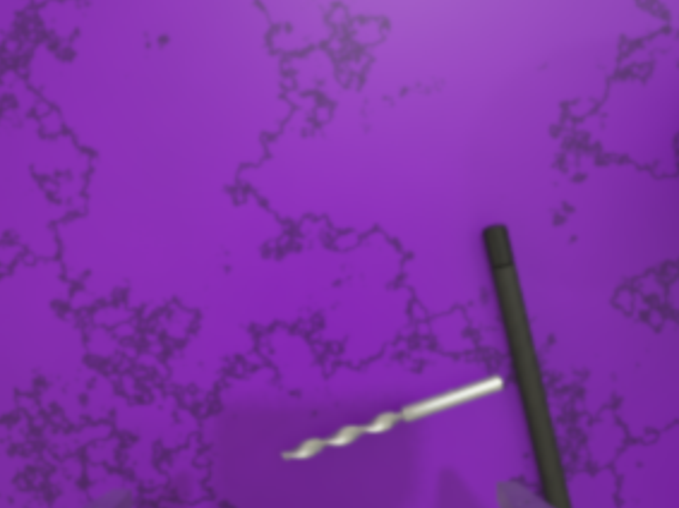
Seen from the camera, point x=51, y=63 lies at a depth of 208 mm.
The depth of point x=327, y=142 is 211 mm.
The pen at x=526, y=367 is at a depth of 214 mm.
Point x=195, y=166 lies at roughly 213 mm from the camera.
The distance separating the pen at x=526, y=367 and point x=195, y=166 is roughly 126 mm.
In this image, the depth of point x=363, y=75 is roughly 207 mm.
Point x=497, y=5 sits 202 mm from the camera.
